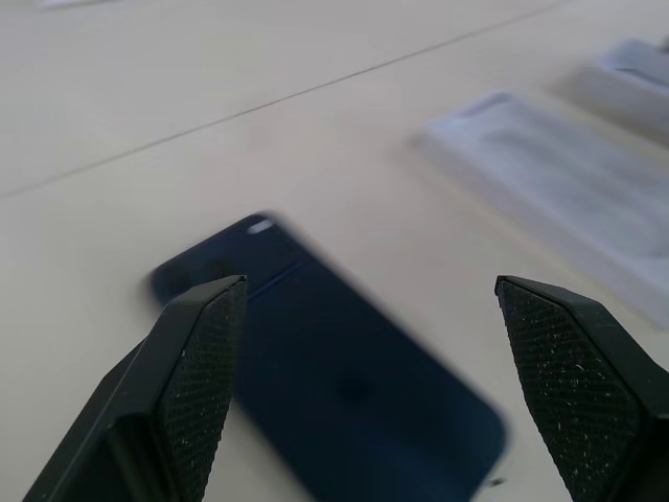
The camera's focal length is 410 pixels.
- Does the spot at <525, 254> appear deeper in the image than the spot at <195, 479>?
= Yes.
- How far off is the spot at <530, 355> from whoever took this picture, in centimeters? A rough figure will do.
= 9
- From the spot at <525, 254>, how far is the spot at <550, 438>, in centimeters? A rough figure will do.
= 16
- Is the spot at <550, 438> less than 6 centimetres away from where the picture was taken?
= No.
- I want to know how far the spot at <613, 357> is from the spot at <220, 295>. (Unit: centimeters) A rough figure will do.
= 7
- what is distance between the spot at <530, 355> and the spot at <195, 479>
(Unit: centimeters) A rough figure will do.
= 7
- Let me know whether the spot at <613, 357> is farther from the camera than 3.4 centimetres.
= Yes.
